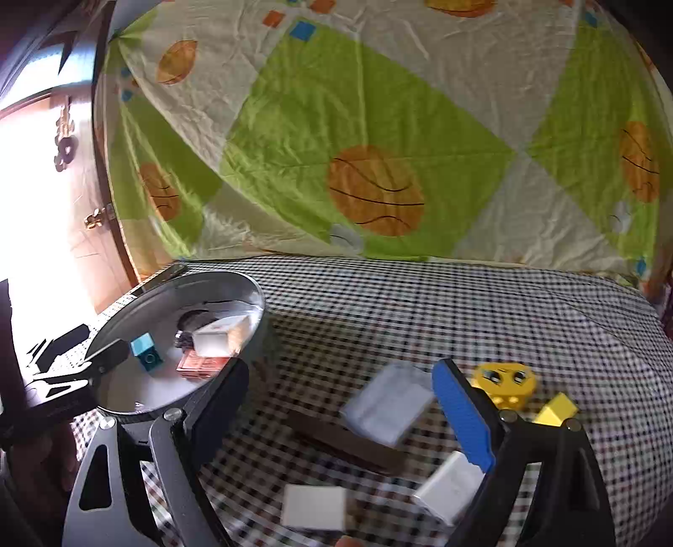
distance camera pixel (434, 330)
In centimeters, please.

29.6 cm

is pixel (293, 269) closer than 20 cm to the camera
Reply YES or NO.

NO

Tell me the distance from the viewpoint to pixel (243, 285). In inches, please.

13.2 in

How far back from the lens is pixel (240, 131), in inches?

14.9 in

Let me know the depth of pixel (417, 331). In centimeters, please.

29.9 cm

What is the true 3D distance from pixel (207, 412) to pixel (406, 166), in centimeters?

39.3 cm

